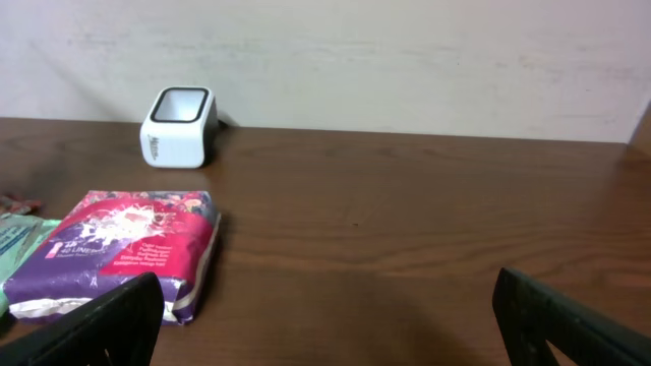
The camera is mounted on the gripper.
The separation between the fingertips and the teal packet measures 34.5 cm.
